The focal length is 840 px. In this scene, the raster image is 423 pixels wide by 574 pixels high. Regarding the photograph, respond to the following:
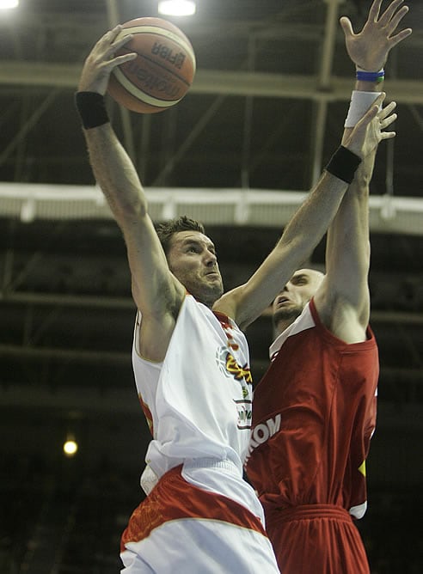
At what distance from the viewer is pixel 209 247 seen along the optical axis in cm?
409

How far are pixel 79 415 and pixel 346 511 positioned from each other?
19.6 m

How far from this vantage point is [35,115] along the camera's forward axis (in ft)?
43.4

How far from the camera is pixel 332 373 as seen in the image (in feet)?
13.3

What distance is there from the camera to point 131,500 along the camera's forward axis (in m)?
21.3

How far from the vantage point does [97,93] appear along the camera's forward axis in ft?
11.4

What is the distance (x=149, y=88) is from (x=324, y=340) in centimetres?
146

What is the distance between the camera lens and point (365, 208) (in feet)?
13.9

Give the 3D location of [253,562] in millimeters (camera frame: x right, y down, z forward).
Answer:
(153, 1011, 3094)

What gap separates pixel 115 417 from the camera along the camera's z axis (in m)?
22.8

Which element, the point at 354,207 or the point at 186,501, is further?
the point at 354,207

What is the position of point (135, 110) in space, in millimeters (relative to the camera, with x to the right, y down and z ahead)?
(-365, -848, 4047)

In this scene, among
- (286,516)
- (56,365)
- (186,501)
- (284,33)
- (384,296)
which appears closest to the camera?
(186,501)

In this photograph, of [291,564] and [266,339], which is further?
[266,339]

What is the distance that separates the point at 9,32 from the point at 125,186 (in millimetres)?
11119

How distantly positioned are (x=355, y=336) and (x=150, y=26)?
1777mm

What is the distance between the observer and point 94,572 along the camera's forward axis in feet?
58.6

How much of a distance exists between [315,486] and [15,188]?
9.06 metres

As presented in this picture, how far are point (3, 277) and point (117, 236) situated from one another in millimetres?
3004

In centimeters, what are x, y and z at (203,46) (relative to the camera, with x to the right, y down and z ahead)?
(-13, -386, 1353)

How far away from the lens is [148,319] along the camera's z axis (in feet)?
11.5

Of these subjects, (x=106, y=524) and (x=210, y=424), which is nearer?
(x=210, y=424)

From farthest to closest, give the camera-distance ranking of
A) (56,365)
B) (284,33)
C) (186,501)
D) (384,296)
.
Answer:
(56,365), (384,296), (284,33), (186,501)
